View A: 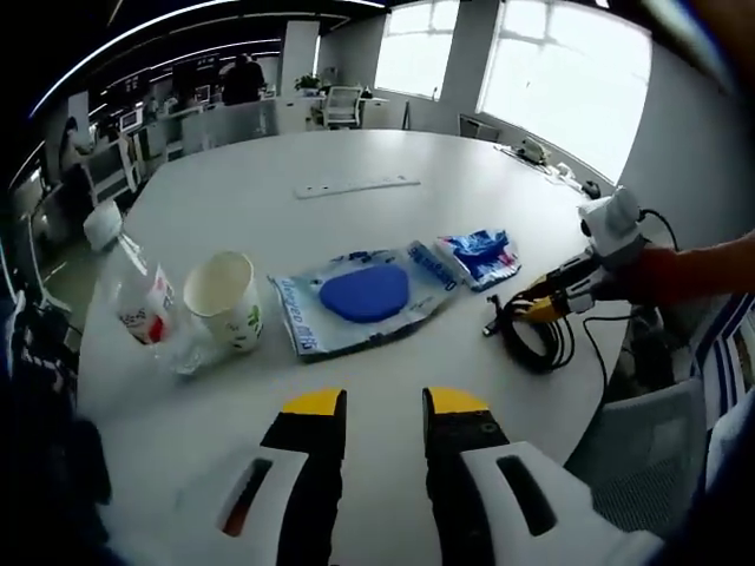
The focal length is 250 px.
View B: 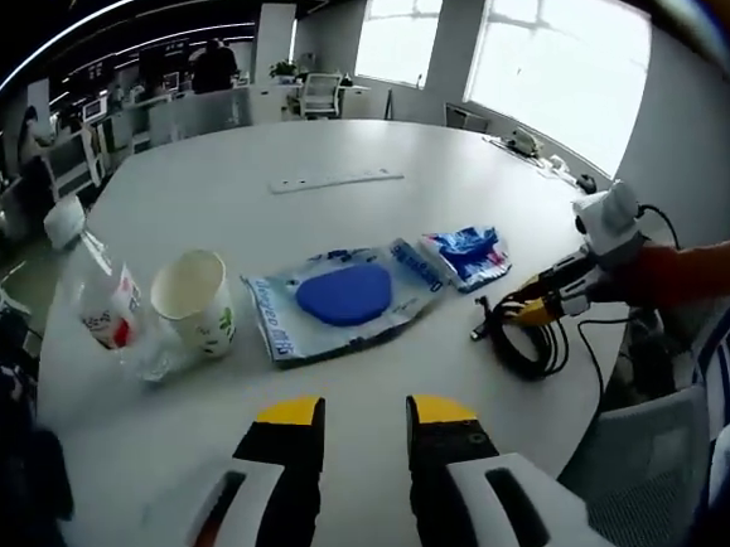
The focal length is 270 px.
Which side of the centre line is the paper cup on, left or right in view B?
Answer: left
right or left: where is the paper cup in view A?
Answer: left
